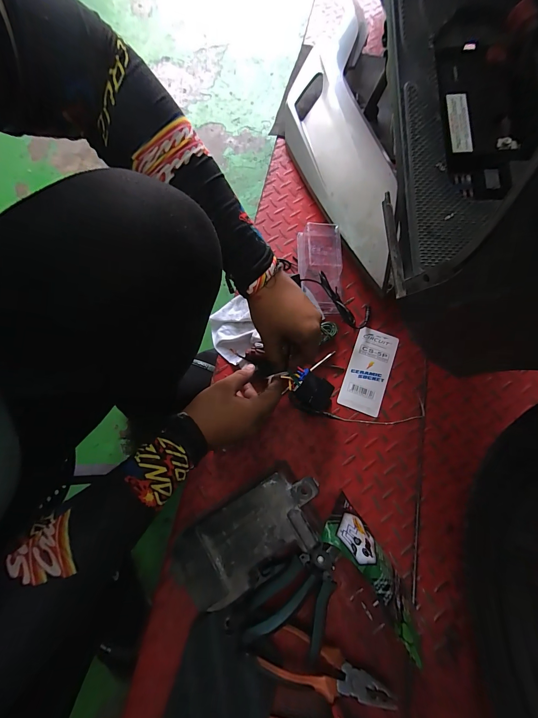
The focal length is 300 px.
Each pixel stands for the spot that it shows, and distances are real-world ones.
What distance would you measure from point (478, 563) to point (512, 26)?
61.3cm

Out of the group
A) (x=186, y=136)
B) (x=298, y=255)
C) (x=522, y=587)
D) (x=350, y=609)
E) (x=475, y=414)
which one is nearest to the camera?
(x=186, y=136)

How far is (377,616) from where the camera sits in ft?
1.357

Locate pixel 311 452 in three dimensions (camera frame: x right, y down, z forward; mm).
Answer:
(67, 147, 477)

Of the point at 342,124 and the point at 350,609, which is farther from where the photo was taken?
the point at 342,124

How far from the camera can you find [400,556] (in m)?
0.437

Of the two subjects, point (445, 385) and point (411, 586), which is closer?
point (411, 586)

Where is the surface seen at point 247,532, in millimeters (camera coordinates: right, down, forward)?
(-25, 203, 355)

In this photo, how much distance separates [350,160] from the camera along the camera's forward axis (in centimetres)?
57.8

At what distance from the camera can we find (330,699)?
0.358 meters

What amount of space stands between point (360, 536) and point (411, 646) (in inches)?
4.31

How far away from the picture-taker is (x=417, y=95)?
11.91 inches

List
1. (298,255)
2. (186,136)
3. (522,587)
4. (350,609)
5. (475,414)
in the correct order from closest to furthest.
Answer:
(186,136), (522,587), (350,609), (475,414), (298,255)

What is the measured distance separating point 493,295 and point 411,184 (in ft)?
0.560

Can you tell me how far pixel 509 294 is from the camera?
16.3 cm

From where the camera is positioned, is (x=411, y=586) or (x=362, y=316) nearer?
(x=411, y=586)

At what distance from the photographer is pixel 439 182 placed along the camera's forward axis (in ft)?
0.946

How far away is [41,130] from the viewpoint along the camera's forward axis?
260mm

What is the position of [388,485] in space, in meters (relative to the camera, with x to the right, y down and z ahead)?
(0.181, 0.192, 0.461)

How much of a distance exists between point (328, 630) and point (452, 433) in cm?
33.8

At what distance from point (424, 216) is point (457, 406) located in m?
0.349

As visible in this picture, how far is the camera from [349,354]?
0.526m

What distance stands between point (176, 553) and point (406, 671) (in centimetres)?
33.2
